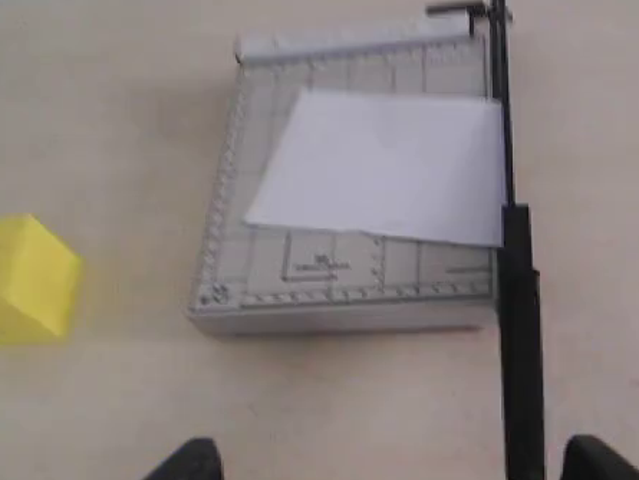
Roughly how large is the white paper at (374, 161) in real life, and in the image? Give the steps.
True span ≈ 14.4 cm
Opposite edges: (276, 152), (501, 174)
Span in pixels = √((501 - 276)² + (174 - 152)²) = 226 px
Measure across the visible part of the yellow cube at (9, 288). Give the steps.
True span ≈ 8.0 cm
Opposite edges: (9, 217), (9, 344)
Span in pixels = 344 - 217 = 127 px
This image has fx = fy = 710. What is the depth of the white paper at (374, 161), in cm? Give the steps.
Distance = focal length × true span / span in pixels = 710 × 14.4 / 226 = 45.2 cm
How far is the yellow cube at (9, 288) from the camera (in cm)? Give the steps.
Distance = focal length × true span / span in pixels = 710 × 8.0 / 127 = 44.7 cm
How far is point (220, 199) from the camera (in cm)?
44.2
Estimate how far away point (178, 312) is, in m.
0.452
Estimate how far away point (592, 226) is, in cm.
42.7
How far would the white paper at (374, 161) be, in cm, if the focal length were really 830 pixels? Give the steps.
Distance = focal length × true span / span in pixels = 830 × 14.4 / 226 = 52.9 cm
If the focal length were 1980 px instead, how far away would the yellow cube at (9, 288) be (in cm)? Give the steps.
Distance = focal length × true span / span in pixels = 1980 × 8.0 / 127 = 124.7 cm
